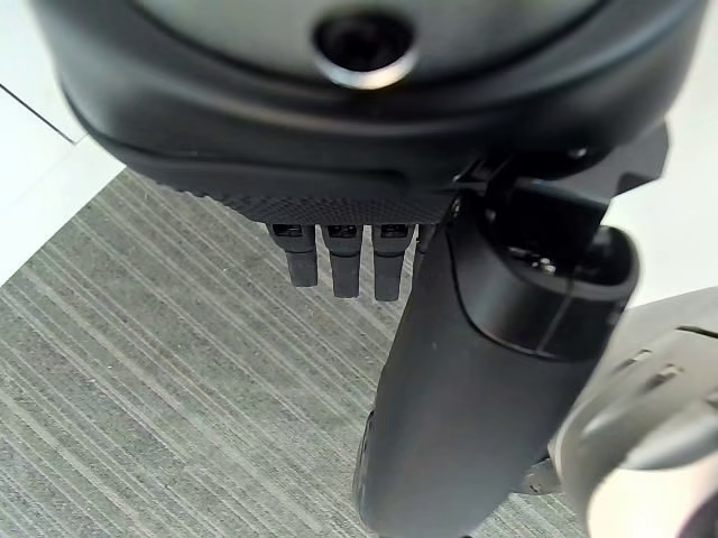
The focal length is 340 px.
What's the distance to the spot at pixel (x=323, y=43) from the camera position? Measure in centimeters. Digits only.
4.2
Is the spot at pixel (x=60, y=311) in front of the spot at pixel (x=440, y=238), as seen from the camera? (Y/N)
N.
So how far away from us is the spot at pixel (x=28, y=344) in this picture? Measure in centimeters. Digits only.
46.2
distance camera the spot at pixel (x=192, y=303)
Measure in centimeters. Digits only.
49.0
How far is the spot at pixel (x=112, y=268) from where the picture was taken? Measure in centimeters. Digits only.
48.4
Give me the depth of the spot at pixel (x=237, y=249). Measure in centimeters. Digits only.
50.4
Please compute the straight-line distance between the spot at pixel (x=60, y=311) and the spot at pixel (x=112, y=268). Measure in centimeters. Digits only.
8.9
